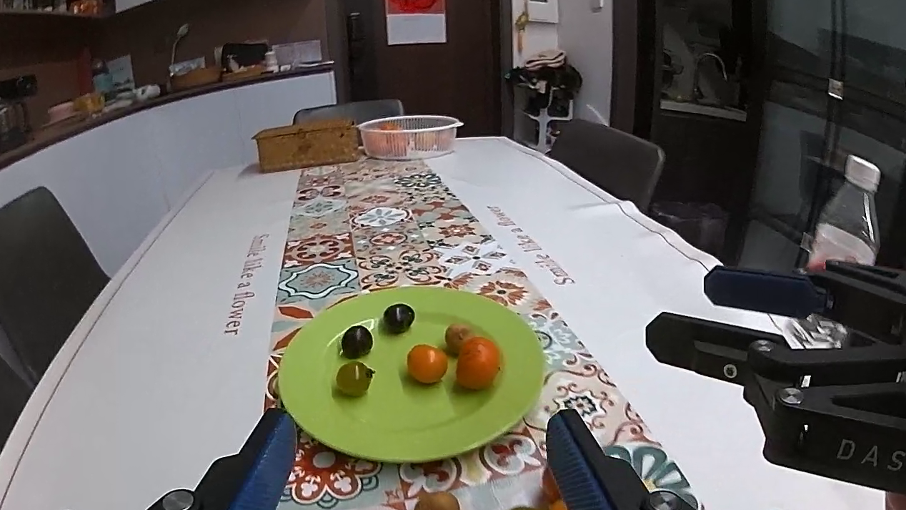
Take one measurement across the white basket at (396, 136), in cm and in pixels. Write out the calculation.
True size ≈ 23.7 cm
Edges: (361, 140), (456, 135)
Size in pixels = √((456 − 361)² + (140 − 135)²) = 95 px
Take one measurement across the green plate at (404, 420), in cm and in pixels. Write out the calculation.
True size ≈ 21.4 cm
Edges: (279, 374), (544, 374)
Size in pixels = 544 − 279 = 265 px
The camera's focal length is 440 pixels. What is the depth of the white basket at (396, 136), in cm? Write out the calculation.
Depth = focal length × true size / size in pixels = 440 × 23.7 / 95 = 109.8 cm
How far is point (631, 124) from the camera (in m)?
1.785
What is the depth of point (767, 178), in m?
1.113
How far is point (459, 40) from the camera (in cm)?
219.5
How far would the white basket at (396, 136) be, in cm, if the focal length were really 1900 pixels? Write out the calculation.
Depth = focal length × true size / size in pixels = 1900 × 23.7 / 95 = 474.0 cm
